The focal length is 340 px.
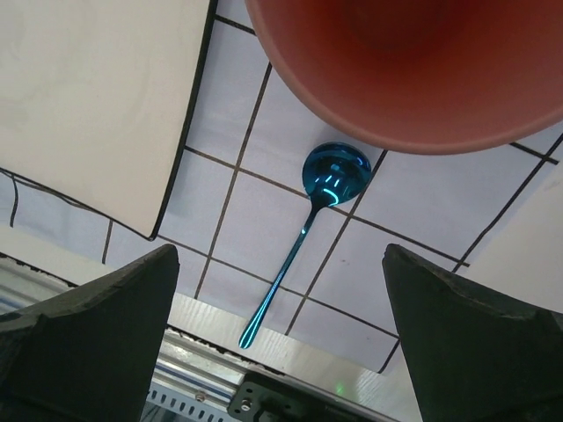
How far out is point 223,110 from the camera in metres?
0.21

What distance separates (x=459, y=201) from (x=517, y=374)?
0.17 m

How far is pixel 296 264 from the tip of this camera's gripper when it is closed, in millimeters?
114

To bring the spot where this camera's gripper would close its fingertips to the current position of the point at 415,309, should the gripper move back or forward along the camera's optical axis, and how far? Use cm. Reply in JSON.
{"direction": "back", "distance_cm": 3.6}

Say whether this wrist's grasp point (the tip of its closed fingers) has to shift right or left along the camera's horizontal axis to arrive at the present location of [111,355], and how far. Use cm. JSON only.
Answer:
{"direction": "left", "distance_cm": 4.4}

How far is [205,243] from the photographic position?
0.877ft

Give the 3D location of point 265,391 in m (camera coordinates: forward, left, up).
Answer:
(0.341, 0.019, -0.180)

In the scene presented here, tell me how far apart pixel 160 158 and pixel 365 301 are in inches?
7.17

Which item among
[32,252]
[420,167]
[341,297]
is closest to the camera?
[420,167]

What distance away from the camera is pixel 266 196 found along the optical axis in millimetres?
238

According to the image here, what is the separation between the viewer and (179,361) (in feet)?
1.13

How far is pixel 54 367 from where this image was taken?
0.07 meters

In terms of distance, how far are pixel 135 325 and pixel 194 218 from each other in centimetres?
15.7

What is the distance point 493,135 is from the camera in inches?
3.10

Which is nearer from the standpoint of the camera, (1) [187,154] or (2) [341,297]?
(1) [187,154]

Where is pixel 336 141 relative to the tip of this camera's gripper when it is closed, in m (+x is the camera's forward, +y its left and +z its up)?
(0.062, -0.034, 0.060)

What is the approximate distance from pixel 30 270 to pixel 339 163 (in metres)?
0.31

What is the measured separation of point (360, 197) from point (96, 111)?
18.1 centimetres

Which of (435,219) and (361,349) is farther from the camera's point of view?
(361,349)

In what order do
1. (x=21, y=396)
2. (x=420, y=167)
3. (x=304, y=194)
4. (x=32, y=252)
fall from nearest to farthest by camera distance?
(x=21, y=396), (x=420, y=167), (x=304, y=194), (x=32, y=252)

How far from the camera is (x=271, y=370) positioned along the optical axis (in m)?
0.33

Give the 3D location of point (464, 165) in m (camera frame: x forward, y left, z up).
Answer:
(0.205, -0.108, 0.027)

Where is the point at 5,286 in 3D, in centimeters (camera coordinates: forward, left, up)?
(33.7, 27.6, -7.5)

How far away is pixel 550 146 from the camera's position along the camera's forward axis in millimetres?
192

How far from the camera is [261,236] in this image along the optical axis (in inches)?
10.03

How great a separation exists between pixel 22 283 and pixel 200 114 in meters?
0.27

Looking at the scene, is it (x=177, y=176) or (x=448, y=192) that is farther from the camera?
(x=177, y=176)
